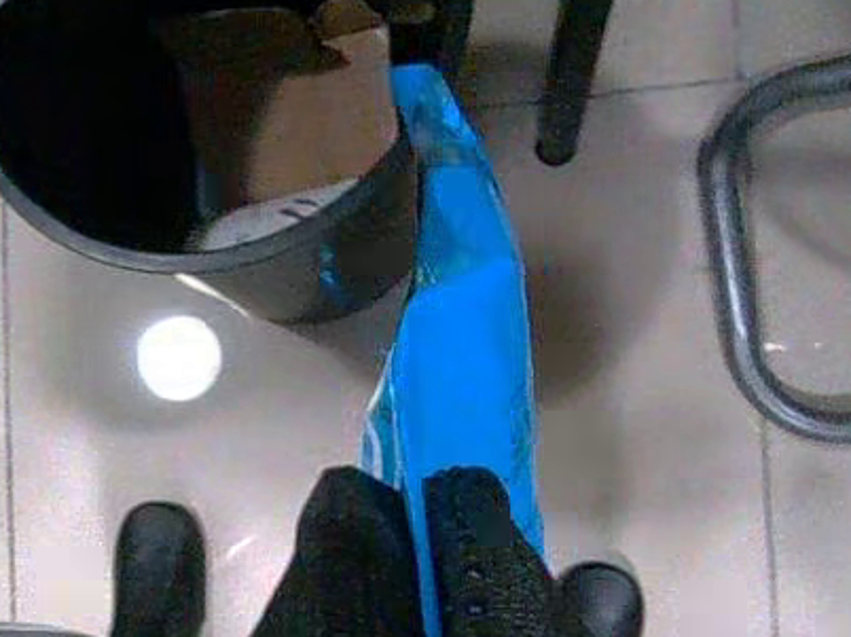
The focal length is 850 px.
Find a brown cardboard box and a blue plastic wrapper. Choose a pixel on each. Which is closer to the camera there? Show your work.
Brown cardboard box: at (286, 89), depth ≈ 58.5 cm
Blue plastic wrapper: at (475, 329), depth ≈ 12.0 cm
Depths: 12.0 < 58.5
Answer: blue plastic wrapper
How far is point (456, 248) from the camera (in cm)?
13.1
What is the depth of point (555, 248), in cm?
61.5
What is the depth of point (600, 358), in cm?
60.9
